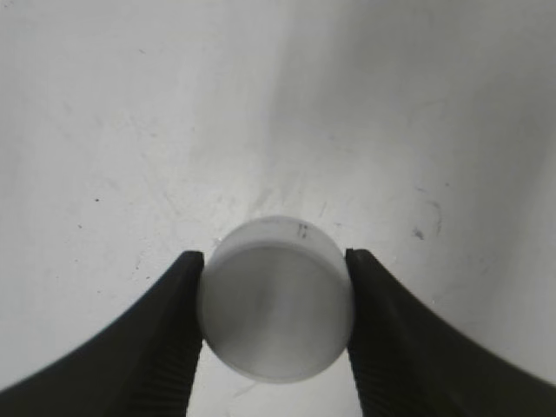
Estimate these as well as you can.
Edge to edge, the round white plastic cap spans 3.8 cm.
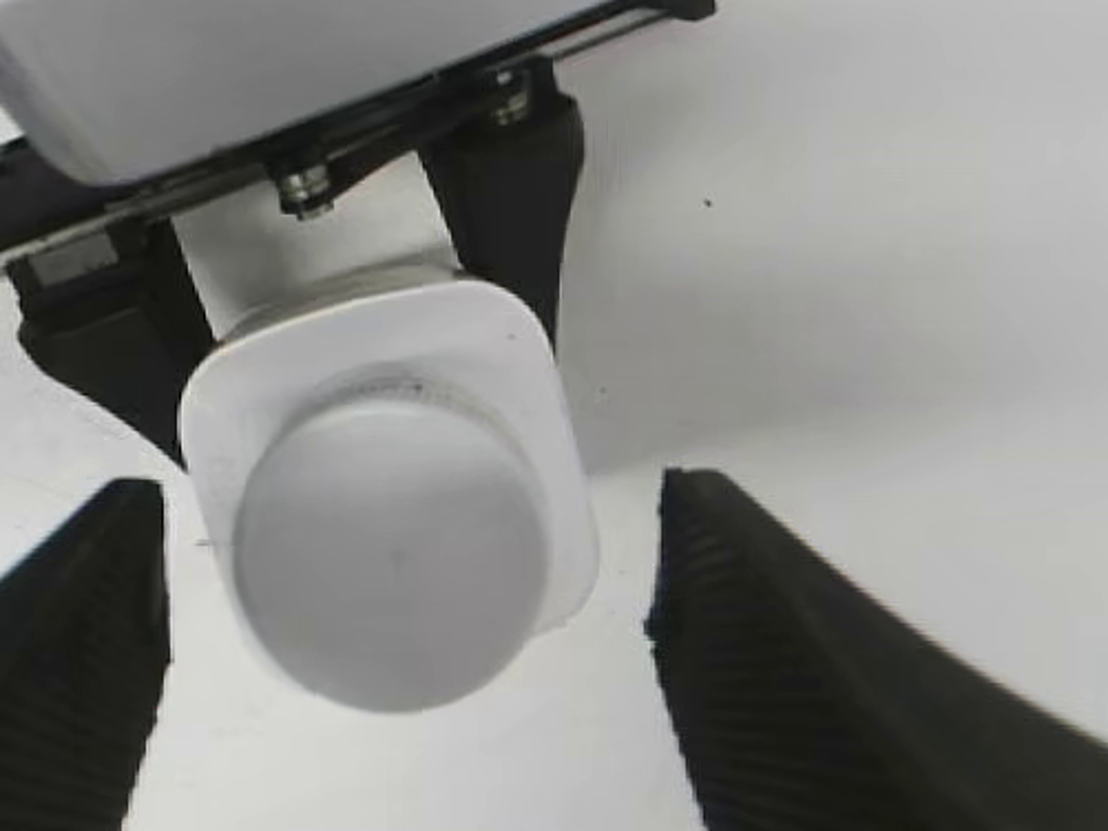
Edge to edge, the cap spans 3.9 cm.
